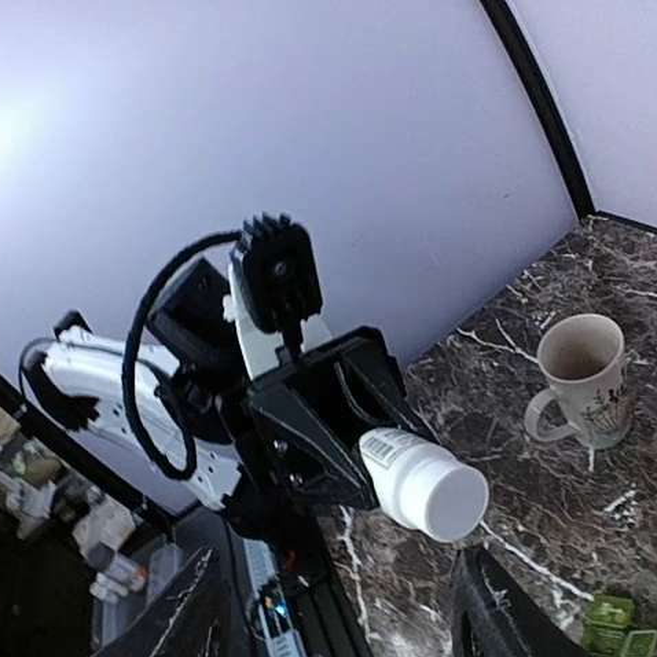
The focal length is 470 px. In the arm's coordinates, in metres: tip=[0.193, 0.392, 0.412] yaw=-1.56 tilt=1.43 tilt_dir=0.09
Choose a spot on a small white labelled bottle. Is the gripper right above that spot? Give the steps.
Small white labelled bottle: at (432, 494)
Going straight down, the gripper lands: below the picture
Gap right in the picture ≈ 0.008 m
Gap up in the picture ≈ 0.045 m
Picture right, in the arm's axes = (cos(yaw), sin(yaw)) = (cos(-1.56), sin(-1.56)) = (0.011, -1.000)
Picture up, in the arm's axes = (-sin(yaw), cos(yaw)) = (1.000, 0.011)
Move = gap right × picture right + gap up × picture up = 0.008 × (0.011, -1.000) + 0.045 × (1.000, 0.011) = (0.045, -0.008) m
New position = tip + move = (0.193, 0.392) + (0.045, -0.008) = (0.238, 0.384) m
Length of the move = √(0.045² + (-0.008)²) = 0.046 m
Lined up (within 0.02 m)? 0.046 ≥ 0.02, so no
